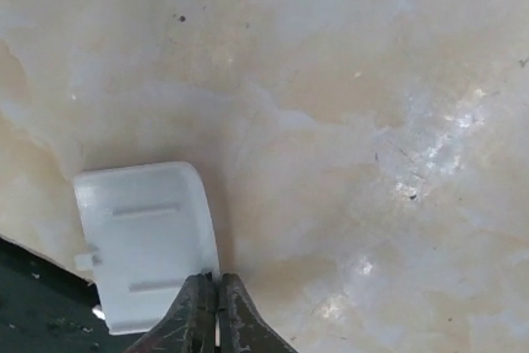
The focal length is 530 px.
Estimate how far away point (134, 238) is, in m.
0.145
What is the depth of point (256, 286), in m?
0.152
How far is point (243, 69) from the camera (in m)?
0.131
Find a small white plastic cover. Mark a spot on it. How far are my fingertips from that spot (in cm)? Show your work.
Where the fingertips would meet: at (216, 285), depth ≈ 14.9 cm
Small white plastic cover: at (145, 217), depth ≈ 14.3 cm
Forward = object depth - fingertip depth = 14.3 - 14.9 = -0.6 cm
Right of the fingertips ≈ -1.9 cm
Down from the fingertips ≈ -1.9 cm
Distance = √(forward² + right² + down²) = √((-0.6)² + (-1.9)² + (-1.9)²) = 2.8 cm
